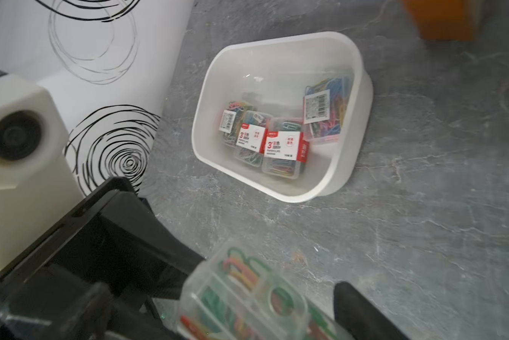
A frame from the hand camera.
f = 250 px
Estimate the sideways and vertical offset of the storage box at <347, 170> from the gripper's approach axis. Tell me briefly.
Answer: Move the gripper 4.9 inches right and 1.8 inches down.
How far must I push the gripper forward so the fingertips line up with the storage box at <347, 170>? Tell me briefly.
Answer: 6.1 inches along the approach axis.
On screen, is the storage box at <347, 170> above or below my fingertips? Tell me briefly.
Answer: In the camera image, the storage box at <347, 170> is above the fingertips.
